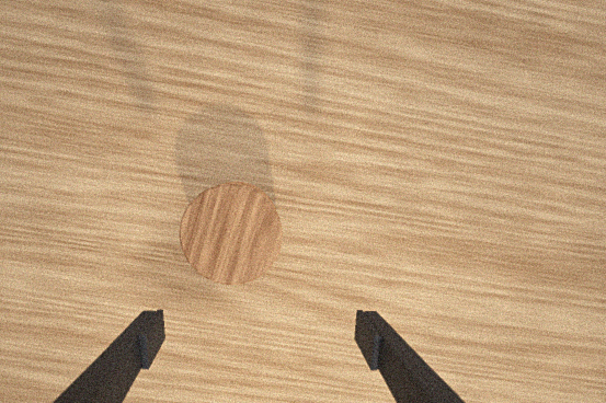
Operator: To point the jaws dead-on at the cylinder, how much should they move horizontally and vertically in the tool frame (centimeters)?
Robot: 1.5 to the left and 2.5 up
Operator: How far must the jaws travel forward to reach the level of the cylinder (centimeters)? Number only.
Robot: 4.8
Operator: Is the surface at (175, 66) left or right of the robot hand?
Robot: left
